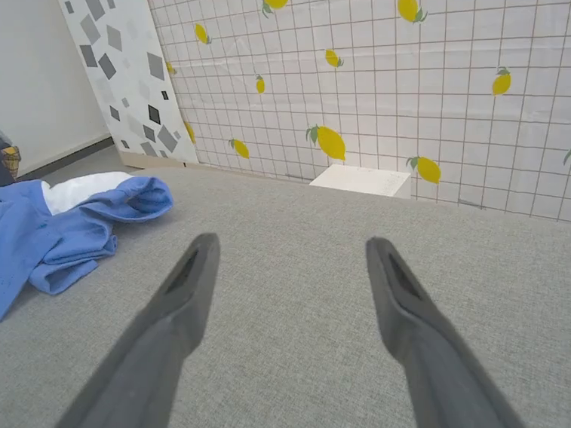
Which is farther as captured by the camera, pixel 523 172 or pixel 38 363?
pixel 523 172

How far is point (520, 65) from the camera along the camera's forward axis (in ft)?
2.24

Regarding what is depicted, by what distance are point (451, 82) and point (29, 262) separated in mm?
789

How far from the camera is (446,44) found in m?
0.74

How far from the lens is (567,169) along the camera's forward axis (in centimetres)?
72.3

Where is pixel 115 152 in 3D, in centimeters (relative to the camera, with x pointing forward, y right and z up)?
(200.6, -92.6, 33.5)

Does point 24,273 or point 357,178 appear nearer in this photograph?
point 24,273

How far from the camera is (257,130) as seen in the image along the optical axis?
115.5 centimetres

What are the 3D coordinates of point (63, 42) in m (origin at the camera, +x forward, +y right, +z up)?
(1.803, -1.107, 0.858)

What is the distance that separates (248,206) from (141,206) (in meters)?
0.12

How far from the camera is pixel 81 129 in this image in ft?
6.46

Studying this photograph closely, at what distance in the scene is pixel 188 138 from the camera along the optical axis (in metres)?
1.36

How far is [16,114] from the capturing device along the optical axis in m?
1.73

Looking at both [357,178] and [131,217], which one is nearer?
[131,217]

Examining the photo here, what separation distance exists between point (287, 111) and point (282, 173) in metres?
0.21

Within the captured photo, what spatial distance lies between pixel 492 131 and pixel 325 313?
0.69 meters

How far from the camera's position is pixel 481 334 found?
0.23 meters

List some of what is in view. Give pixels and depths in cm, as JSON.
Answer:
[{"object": "garment", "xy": [14, 236], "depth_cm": 35.5}]
